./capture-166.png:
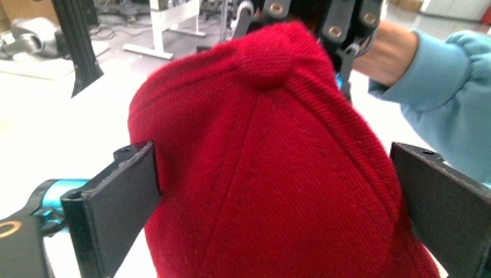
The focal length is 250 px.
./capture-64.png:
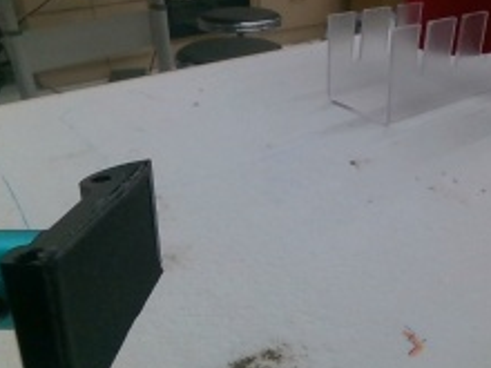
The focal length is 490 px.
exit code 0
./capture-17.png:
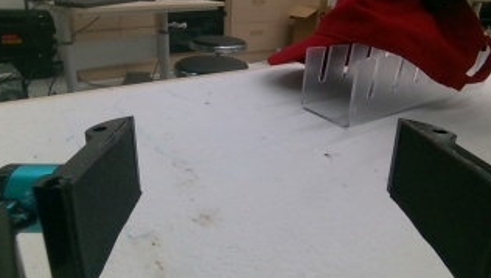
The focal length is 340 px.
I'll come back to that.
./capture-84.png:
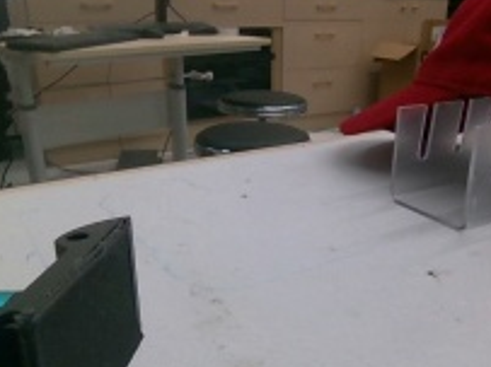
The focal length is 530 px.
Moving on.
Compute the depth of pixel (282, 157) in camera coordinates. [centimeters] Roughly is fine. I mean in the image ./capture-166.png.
8
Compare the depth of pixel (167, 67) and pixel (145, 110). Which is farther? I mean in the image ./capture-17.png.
pixel (167, 67)
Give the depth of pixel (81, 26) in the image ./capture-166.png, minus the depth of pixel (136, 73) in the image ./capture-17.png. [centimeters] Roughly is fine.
-135
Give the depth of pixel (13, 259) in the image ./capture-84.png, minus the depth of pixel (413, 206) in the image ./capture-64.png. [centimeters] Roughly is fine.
5
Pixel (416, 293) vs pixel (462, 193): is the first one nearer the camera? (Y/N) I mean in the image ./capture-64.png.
Y.
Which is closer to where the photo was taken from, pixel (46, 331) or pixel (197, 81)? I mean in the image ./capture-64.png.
pixel (46, 331)
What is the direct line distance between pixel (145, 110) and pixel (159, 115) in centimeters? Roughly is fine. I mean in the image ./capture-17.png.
2
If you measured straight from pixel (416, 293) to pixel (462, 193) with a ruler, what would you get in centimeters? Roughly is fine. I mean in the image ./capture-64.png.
9
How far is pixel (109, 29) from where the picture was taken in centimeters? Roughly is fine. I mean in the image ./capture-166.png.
274
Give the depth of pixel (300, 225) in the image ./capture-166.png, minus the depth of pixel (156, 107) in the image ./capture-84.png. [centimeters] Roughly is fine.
-203
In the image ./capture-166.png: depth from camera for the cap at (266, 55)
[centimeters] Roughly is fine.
8
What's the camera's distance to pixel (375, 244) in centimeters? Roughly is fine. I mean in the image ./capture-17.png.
19
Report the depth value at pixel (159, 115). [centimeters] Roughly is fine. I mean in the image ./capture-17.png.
34
